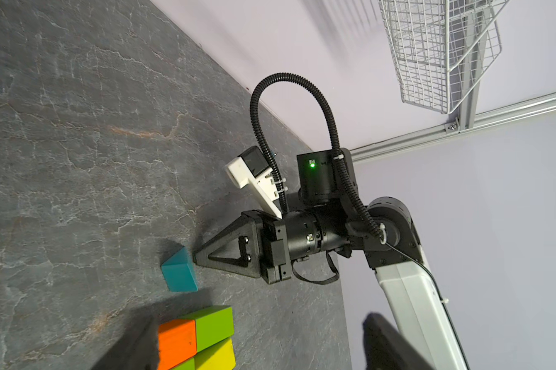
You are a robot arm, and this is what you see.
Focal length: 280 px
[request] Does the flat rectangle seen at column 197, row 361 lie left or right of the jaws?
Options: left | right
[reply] left
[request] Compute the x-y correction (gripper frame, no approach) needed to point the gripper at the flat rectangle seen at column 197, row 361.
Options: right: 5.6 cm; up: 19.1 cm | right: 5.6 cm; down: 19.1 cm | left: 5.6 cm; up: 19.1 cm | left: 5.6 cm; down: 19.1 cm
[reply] left: 5.6 cm; down: 19.1 cm
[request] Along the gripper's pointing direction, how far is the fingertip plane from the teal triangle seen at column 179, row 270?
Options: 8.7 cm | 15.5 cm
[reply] 15.5 cm
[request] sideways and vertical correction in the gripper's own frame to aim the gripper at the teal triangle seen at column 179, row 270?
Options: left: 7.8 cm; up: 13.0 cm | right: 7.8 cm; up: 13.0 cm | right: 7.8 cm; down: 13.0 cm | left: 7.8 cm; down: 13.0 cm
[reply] left: 7.8 cm; down: 13.0 cm
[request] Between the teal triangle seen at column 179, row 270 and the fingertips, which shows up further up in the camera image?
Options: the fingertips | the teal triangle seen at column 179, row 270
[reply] the teal triangle seen at column 179, row 270
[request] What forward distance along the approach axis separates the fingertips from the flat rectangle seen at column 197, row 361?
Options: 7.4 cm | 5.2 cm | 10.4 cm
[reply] 10.4 cm
